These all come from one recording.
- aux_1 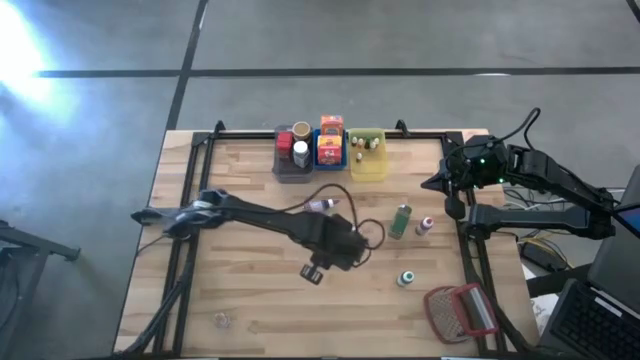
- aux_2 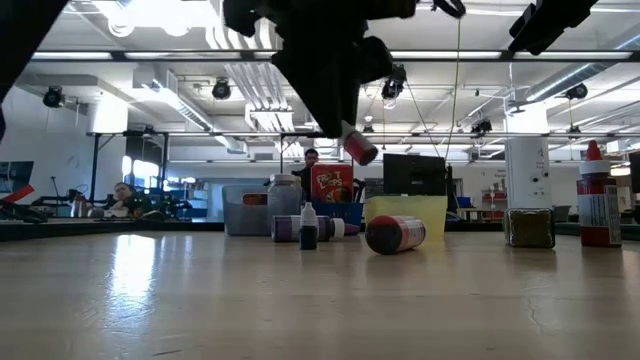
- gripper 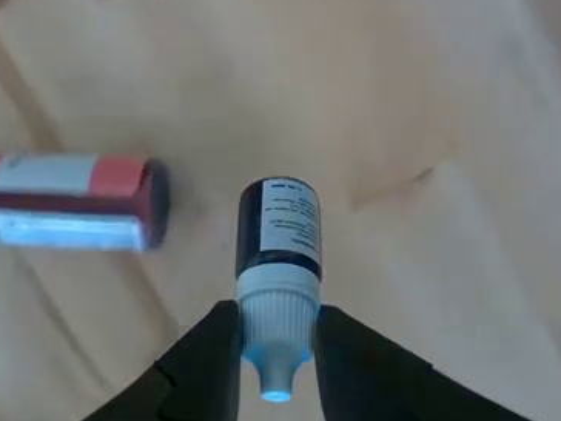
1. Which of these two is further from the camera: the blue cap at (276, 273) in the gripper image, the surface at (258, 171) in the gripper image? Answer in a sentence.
Of the blue cap at (276, 273) in the gripper image and the surface at (258, 171) in the gripper image, the more remote from the camera is the surface at (258, 171) in the gripper image.
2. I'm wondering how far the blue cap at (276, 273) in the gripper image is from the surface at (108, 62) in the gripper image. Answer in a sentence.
As the crow flies, the surface at (108, 62) in the gripper image to the blue cap at (276, 273) in the gripper image is 6.1 in.
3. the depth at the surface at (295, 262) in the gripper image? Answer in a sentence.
From where the picture was taken, the surface at (295, 262) in the gripper image is about 4.5 in away.
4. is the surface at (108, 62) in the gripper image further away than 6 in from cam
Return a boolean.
True
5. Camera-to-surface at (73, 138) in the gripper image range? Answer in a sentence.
From the lens, the surface at (73, 138) in the gripper image is about 8.7 in away.
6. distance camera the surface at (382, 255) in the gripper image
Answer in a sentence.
The range from the camera to the surface at (382, 255) in the gripper image is 8.9 in.
